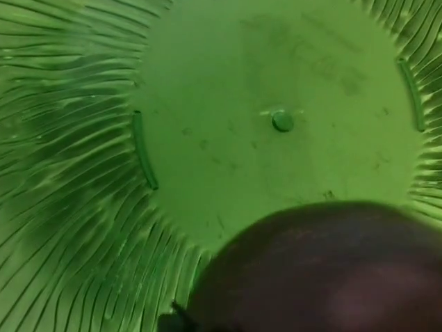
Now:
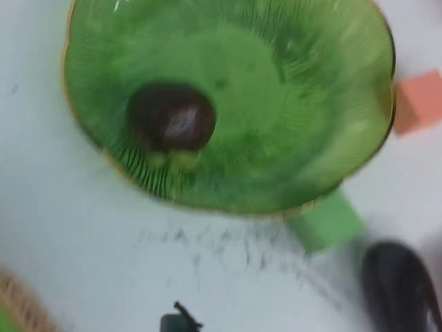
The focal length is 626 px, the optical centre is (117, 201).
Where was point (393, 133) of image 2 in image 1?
out of view
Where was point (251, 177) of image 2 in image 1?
hidden
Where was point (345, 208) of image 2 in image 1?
out of view
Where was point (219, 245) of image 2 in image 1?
out of view
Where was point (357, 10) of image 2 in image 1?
out of view
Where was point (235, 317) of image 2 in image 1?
out of view
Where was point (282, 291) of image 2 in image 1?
out of view
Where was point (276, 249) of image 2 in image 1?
out of view
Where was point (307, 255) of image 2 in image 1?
out of view
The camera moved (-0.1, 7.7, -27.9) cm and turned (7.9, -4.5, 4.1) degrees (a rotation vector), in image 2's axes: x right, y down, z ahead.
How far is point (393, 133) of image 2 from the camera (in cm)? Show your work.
Same point in image 1: out of view, so can't triangulate
Depth by eye ≈ 51.1 cm
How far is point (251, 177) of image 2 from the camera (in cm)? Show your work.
Same point in image 1: hidden, so can't triangulate
Depth by eye ≈ 48.2 cm
